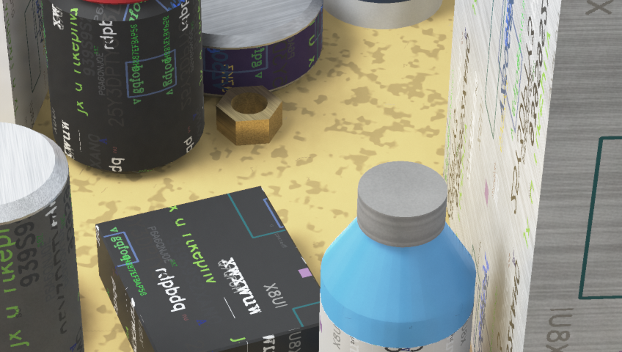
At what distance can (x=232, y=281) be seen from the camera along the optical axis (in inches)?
28.98

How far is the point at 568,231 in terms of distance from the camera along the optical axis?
0.594 meters

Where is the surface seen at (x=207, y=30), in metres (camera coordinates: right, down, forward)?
(-0.046, -0.065, 0.859)

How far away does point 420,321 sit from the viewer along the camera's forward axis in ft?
2.105

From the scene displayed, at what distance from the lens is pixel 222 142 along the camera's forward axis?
852mm

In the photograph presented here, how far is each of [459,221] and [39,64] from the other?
0.696ft

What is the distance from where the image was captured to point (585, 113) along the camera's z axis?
566 mm

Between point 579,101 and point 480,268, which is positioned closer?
point 579,101

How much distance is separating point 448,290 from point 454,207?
0.488 ft

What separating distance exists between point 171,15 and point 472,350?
18.4cm

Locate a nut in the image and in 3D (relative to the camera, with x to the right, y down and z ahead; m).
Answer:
[249,115], at (-0.027, -0.027, 0.845)

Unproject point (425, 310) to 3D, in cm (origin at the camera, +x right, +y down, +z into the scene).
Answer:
(3.8, 4.5, 64.2)

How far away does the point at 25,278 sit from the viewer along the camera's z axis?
621mm

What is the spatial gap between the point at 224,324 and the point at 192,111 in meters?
0.140

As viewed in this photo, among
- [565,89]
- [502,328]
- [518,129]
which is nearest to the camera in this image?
[565,89]

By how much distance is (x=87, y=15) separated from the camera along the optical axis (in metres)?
0.779

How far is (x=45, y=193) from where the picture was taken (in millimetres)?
612

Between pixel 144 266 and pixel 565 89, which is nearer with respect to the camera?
pixel 565 89
